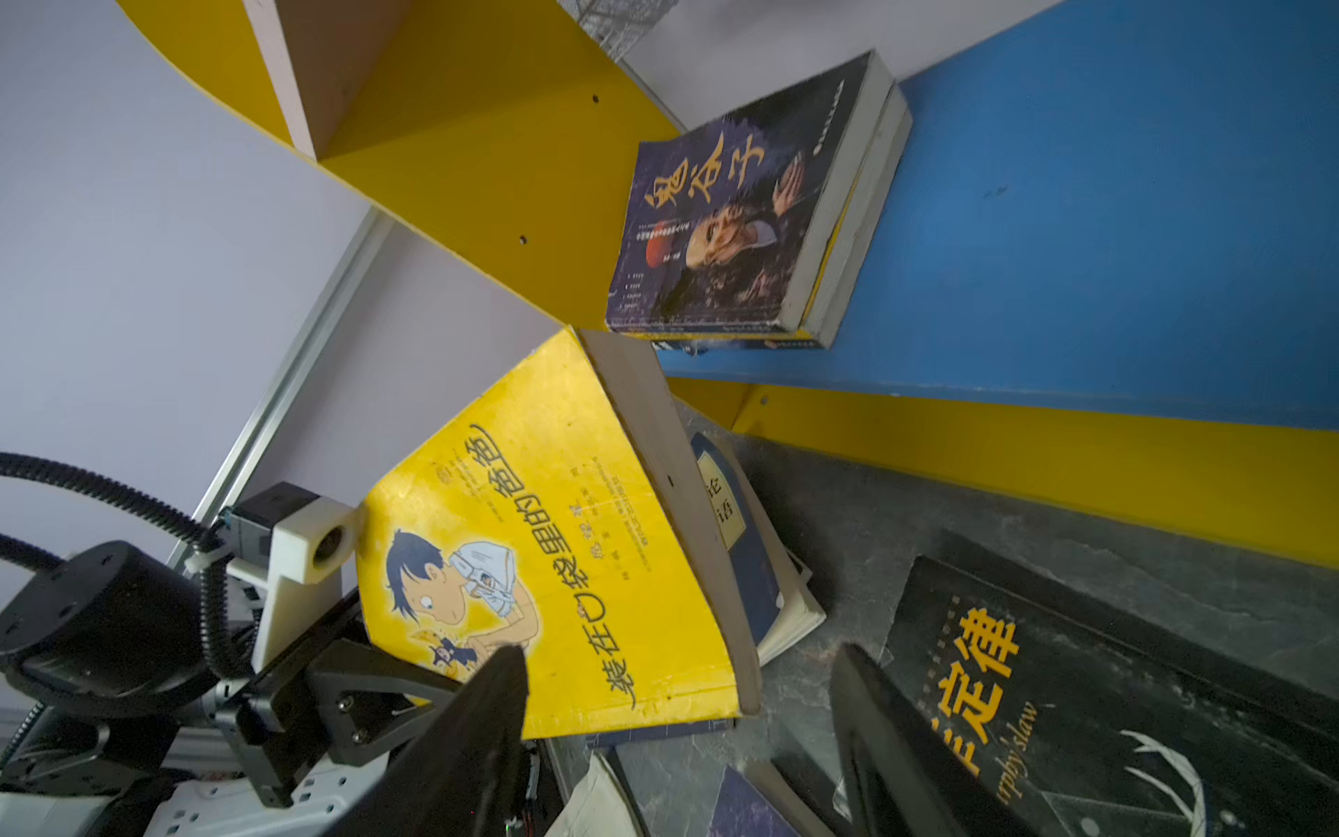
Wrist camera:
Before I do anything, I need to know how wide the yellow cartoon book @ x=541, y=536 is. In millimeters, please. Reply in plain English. The estimated width of the yellow cartoon book @ x=541, y=536 is 143 millimeters.
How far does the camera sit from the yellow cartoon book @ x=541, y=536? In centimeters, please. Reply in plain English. From the viewpoint of this photo, the yellow cartoon book @ x=541, y=536 is 18.9 centimeters away.
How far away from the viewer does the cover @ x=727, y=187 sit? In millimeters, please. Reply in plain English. Seen from the camera, the cover @ x=727, y=187 lies at a depth of 311 millimeters.
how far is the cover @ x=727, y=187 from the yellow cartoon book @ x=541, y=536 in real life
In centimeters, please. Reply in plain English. The yellow cartoon book @ x=541, y=536 and the cover @ x=727, y=187 are 23.8 centimeters apart.
